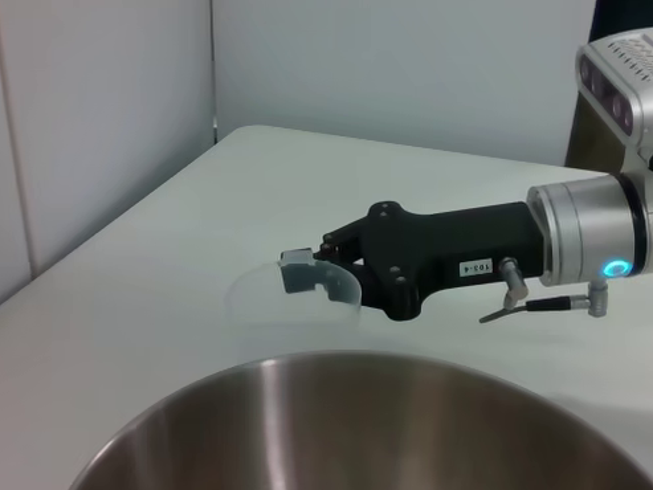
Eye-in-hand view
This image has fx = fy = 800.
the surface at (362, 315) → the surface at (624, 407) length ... 6.8 inches
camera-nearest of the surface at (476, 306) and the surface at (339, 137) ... The surface at (476, 306)
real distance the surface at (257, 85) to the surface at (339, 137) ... 4.9 inches
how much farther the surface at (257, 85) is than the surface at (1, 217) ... 14.2 inches
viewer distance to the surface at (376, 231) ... 17.6 inches
